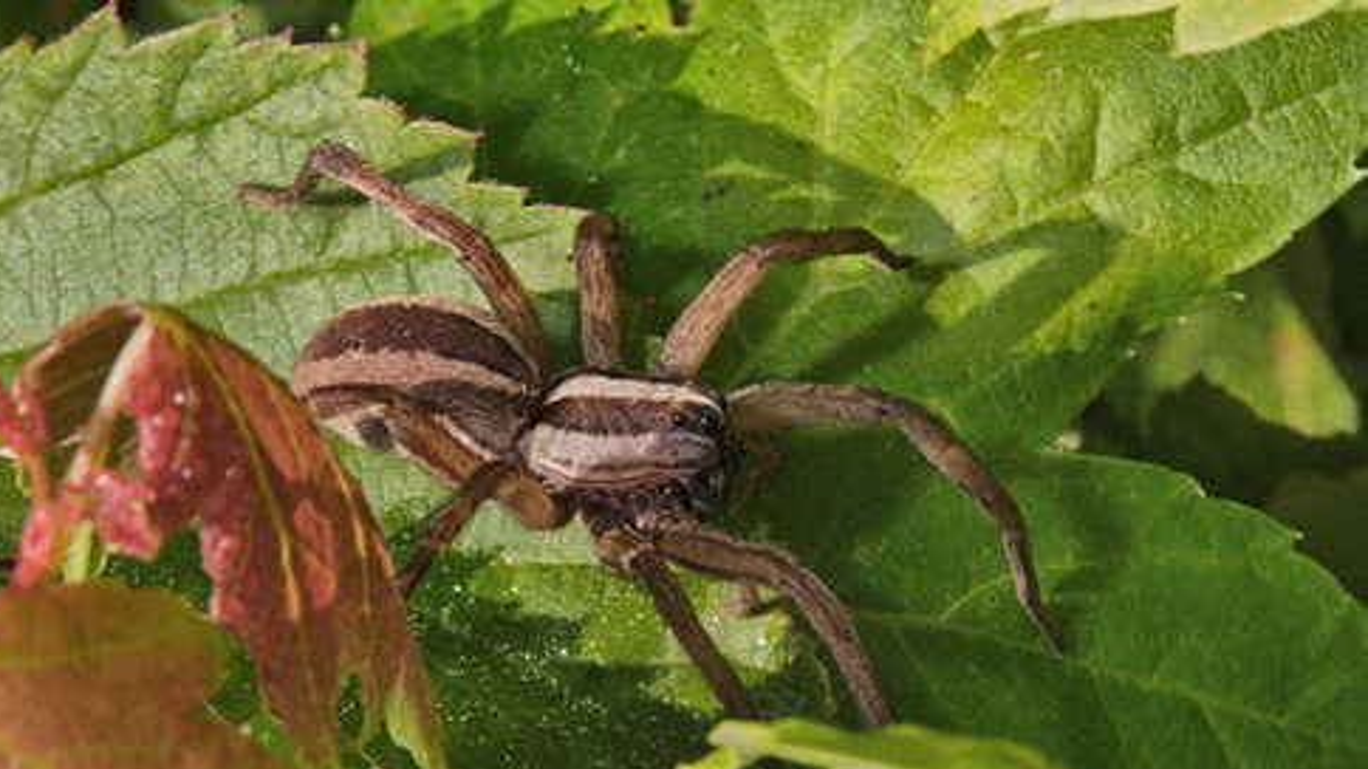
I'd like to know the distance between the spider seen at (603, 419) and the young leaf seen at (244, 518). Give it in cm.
Looks like 5.1 cm.
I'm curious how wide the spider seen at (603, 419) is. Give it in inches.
My estimate is 1.3 in.
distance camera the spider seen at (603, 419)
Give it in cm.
Around 15.1 cm.
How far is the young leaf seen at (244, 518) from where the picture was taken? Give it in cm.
Around 10.4 cm.
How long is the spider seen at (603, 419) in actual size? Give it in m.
Approximately 0.058 m.
